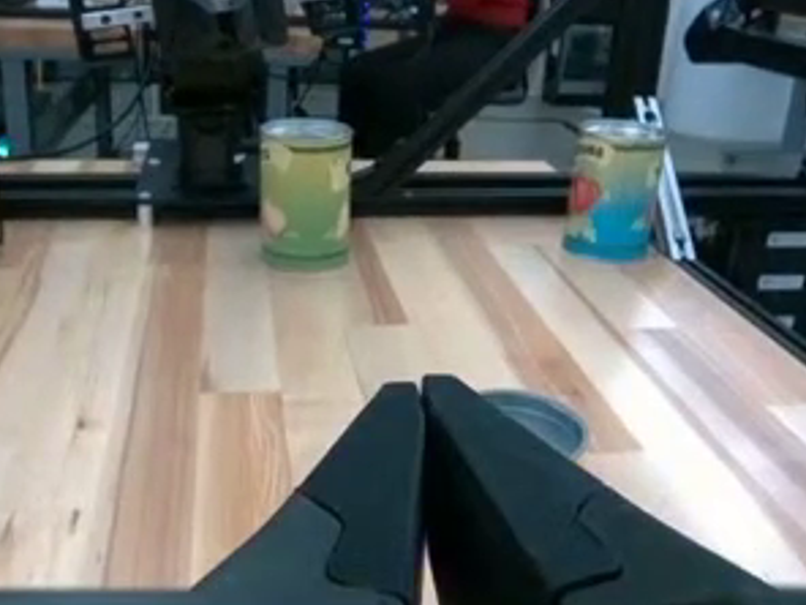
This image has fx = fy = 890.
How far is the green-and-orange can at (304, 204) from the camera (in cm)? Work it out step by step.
Physical size ≈ 10.7 cm
Edges: (304, 121), (304, 268)
Apparent size = 268 − 121 = 147 px
Depth = focal length × physical size ÷ apparent size = 890 × 10.7 ÷ 147 = 64.8 cm
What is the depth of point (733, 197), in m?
0.777
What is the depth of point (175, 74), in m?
0.694
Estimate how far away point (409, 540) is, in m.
0.066
